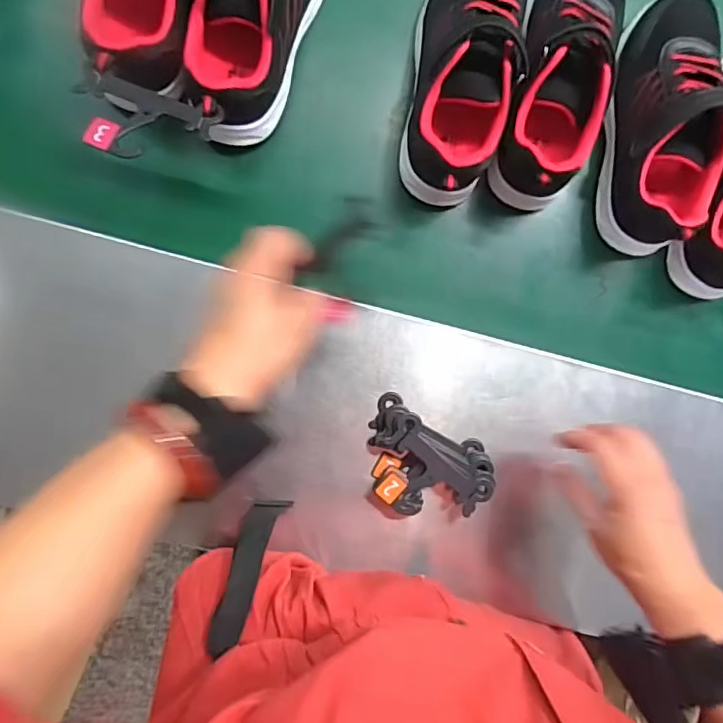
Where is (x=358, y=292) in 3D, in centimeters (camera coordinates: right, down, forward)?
(-0.3, -6.6, 50.6)

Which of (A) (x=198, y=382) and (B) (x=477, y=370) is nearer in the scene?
(A) (x=198, y=382)

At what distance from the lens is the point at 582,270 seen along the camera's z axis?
1.661 feet

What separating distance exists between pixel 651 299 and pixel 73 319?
0.551 metres

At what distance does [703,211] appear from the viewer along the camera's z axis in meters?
0.441

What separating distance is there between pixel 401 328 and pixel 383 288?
5.7 cm

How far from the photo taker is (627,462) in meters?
0.376

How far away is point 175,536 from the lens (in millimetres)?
507

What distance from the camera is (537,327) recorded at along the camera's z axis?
20.12 inches

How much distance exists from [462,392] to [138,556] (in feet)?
0.961

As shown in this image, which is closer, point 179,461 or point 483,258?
point 179,461

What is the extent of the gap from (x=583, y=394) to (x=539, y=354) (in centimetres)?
5.5

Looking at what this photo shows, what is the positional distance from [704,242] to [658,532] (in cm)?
27.2

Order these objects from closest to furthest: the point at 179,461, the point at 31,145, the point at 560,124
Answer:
1. the point at 179,461
2. the point at 560,124
3. the point at 31,145

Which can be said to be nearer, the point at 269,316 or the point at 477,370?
the point at 269,316

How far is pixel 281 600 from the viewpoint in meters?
0.378

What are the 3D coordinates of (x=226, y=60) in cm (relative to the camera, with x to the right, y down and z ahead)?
(-11.8, -26.3, 45.6)

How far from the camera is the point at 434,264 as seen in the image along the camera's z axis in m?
0.512

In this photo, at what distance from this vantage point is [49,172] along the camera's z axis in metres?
0.596

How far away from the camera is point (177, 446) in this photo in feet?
0.970

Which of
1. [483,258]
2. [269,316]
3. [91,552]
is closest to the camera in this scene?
[91,552]

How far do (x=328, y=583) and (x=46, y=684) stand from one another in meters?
0.184

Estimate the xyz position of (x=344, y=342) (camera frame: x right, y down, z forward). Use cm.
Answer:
(-1.5, -1.7, 46.9)
